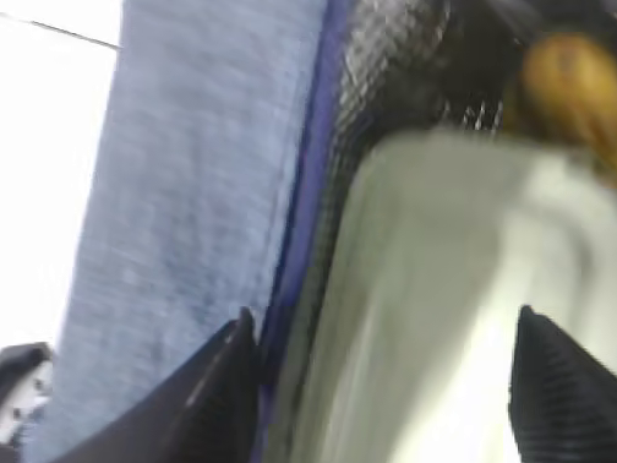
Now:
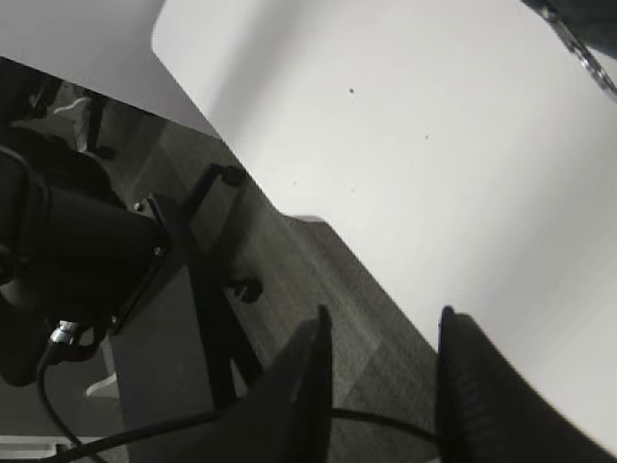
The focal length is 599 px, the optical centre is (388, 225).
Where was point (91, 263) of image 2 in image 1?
out of view
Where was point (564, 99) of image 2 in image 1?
out of view
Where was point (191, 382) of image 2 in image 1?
out of view
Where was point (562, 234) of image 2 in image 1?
out of view
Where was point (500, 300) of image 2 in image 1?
out of view
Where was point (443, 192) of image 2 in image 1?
out of view
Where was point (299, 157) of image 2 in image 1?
out of view
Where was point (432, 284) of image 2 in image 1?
out of view
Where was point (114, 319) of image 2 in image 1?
out of view
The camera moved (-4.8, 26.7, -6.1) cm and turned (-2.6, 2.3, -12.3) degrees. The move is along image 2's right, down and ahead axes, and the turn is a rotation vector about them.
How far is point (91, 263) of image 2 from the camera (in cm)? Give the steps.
Same point in image 1: out of view, so can't triangulate
Depth by eye ≈ 46.7 cm
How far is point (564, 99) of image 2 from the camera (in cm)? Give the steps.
Same point in image 1: out of view, so can't triangulate
Depth by eye ≈ 30.9 cm
